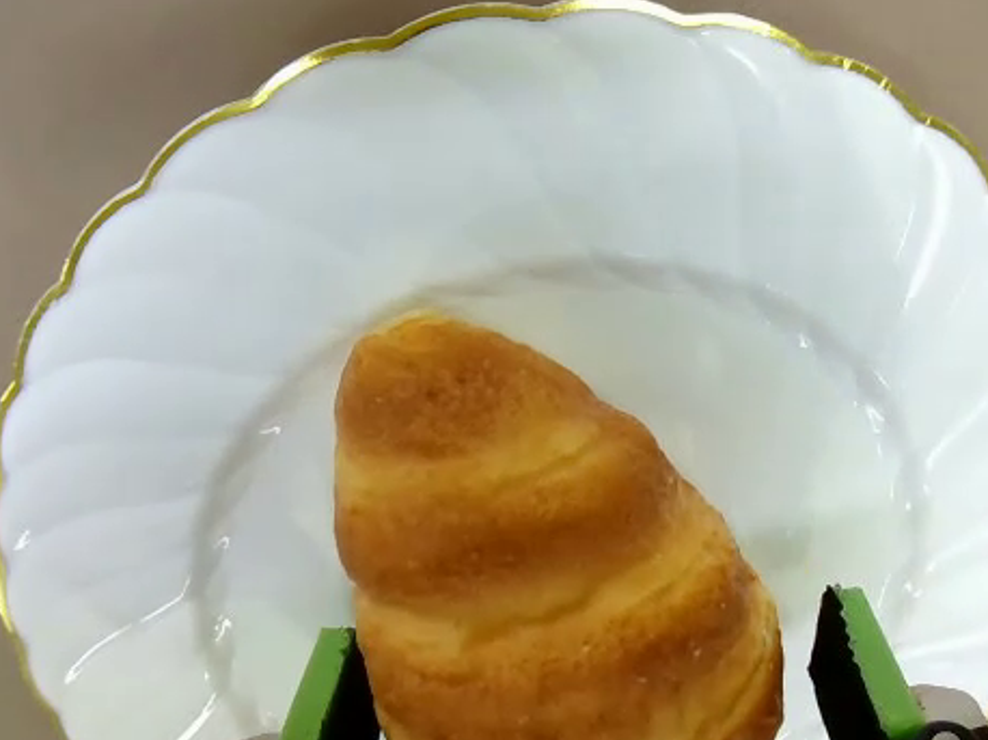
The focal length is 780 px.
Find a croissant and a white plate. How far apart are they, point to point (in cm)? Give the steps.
Croissant: at (568, 622), depth ≈ 10.2 cm
White plate: at (697, 208), depth ≈ 11.0 cm
Offset across the image ≈ 6.1 cm
Depth offset = 11.0 - 10.2 = 0.8 cm
Straight-line distance = √(offset across the image² + depth offset²) = √(6.1² + 0.8²) = 6.2 cm
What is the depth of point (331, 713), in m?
0.12
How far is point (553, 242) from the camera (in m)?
0.11
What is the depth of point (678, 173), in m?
0.11
